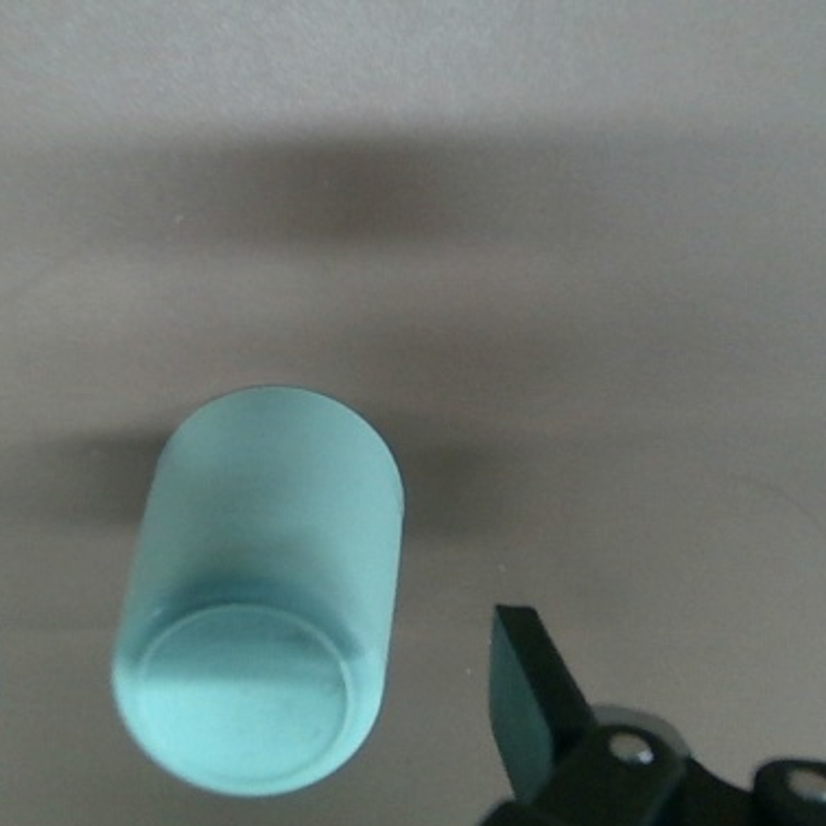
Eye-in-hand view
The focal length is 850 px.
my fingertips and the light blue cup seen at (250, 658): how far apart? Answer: Something like 0.006 m.
